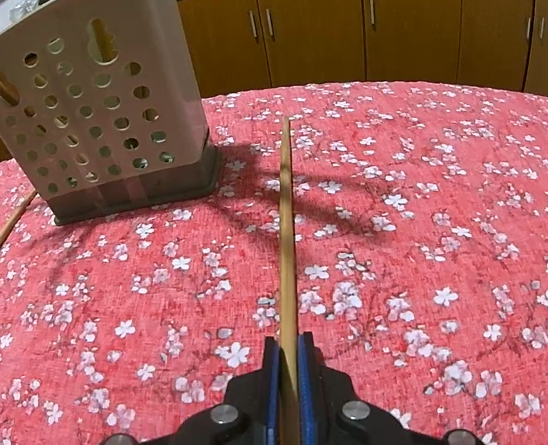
Answer this for the image: pixel <444, 220> closer to the camera than pixel <340, 39>? Format: JSON Answer: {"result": true}
Answer this for the image: pixel <304, 30> closer to the camera than pixel <29, 301>? Format: JSON Answer: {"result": false}
Answer this for the image: pixel <364, 114> closer to the camera than pixel <380, 331>? Format: JSON Answer: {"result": false}
What's the range from the camera to pixel <409, 30>? Give it in cm. Format: JSON Answer: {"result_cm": 110.6}
How far does pixel <340, 39> sit from pixel <444, 220>? Give it in cm. Format: JSON Answer: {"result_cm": 121.9}
